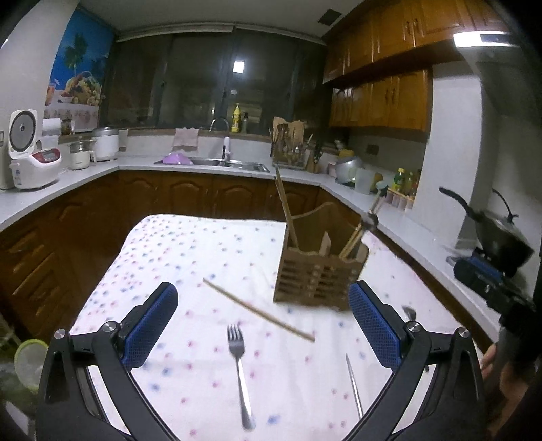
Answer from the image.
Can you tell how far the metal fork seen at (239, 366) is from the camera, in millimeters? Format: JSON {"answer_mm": 236}
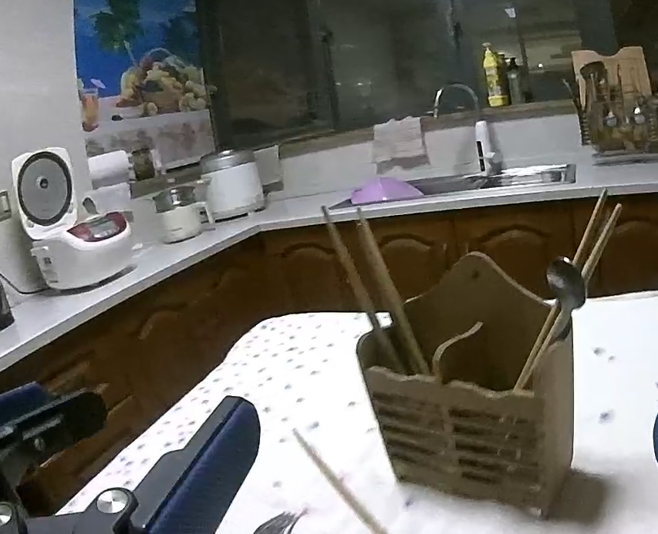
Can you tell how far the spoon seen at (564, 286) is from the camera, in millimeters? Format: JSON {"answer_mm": 266}
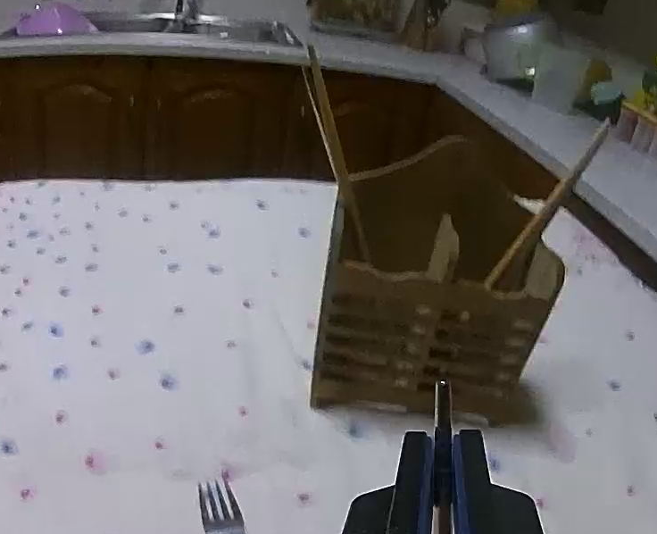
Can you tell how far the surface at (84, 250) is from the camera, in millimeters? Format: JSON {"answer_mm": 498}
